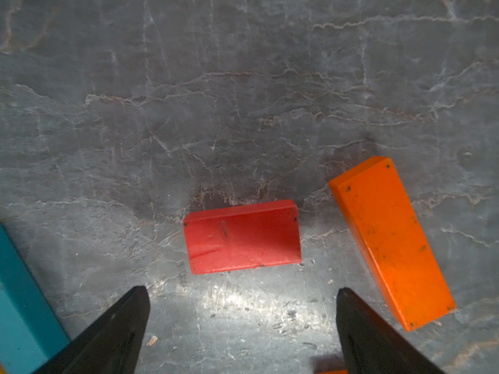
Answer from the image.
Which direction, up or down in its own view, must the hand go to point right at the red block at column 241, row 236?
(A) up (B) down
A
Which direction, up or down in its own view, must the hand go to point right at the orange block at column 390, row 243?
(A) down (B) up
B
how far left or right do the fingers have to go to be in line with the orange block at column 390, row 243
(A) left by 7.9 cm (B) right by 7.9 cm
B
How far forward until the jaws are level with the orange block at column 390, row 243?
2.1 cm
